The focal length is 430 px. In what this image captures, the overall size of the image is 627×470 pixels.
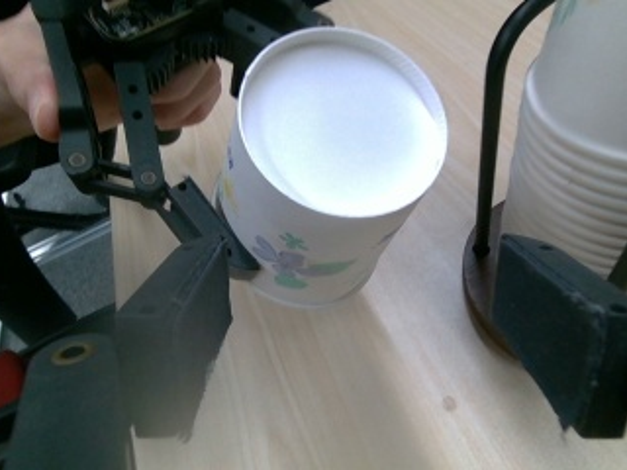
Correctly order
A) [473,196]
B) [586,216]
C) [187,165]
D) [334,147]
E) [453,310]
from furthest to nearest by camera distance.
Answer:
[187,165], [473,196], [453,310], [586,216], [334,147]

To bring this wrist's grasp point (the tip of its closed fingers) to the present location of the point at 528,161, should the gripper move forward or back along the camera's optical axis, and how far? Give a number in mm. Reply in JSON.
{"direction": "forward", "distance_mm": 29}

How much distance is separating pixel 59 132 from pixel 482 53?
312 mm

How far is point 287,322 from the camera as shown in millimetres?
233

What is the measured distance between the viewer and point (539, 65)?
0.419ft

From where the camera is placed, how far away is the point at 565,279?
7.4cm

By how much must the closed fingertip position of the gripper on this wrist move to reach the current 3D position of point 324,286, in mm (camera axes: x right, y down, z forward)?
(-8, 11, 28)

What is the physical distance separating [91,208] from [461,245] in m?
1.335

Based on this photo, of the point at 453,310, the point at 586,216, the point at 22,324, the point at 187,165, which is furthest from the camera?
the point at 22,324

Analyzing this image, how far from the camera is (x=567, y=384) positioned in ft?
0.233

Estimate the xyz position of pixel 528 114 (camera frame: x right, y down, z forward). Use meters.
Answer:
(0.069, -0.039, 0.134)

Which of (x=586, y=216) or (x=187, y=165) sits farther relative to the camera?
(x=187, y=165)

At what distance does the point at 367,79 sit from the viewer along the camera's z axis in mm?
111

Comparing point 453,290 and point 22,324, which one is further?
point 22,324

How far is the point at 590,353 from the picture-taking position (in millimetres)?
65

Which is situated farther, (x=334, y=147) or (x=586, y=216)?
(x=586, y=216)

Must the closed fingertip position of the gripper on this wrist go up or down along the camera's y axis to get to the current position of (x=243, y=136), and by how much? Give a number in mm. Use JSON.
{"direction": "up", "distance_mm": 29}

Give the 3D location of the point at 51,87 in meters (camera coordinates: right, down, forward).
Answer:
(-0.087, -0.049, 0.142)

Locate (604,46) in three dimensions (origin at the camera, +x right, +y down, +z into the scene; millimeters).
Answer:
(70, -45, 99)

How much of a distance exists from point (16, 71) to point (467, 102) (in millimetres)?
266

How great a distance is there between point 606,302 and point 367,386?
151mm

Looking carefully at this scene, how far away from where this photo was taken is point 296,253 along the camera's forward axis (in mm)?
119

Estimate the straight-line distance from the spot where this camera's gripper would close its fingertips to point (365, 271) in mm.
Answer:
31

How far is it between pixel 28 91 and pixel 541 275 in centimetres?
16.3

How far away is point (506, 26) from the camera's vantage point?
13.4cm

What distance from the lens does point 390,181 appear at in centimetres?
10.3
